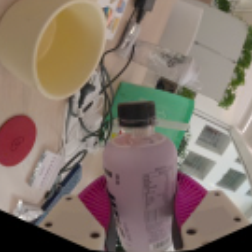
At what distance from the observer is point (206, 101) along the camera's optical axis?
6.502 metres

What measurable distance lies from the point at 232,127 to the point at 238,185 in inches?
105.64

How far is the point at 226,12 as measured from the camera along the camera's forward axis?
201.3 cm

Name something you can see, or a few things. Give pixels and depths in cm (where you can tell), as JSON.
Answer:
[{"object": "clear plastic bottle", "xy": [141, 176]}, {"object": "green board", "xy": [172, 109], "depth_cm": 49.1}, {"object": "small red disc", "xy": [13, 139], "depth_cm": 19.8}, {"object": "cream-yellow mug", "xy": [56, 41], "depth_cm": 15.4}]

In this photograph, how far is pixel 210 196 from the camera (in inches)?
3.62

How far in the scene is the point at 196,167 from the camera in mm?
6385

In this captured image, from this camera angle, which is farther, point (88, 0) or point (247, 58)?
point (247, 58)

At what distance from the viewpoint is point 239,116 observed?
20.399 feet

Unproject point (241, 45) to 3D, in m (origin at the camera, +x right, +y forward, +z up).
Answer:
(1.972, 2.013, 1.337)

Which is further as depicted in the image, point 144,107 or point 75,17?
point 75,17

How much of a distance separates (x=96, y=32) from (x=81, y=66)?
0.039 meters

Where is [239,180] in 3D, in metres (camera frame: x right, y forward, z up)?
(4.724, 5.416, -2.501)

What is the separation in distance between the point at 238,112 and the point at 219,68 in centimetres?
526.8

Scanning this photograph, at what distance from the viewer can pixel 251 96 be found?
5714 millimetres

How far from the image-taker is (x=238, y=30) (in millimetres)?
1928

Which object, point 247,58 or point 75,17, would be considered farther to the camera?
point 247,58

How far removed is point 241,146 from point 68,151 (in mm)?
6586

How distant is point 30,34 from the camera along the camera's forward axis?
0.277 ft
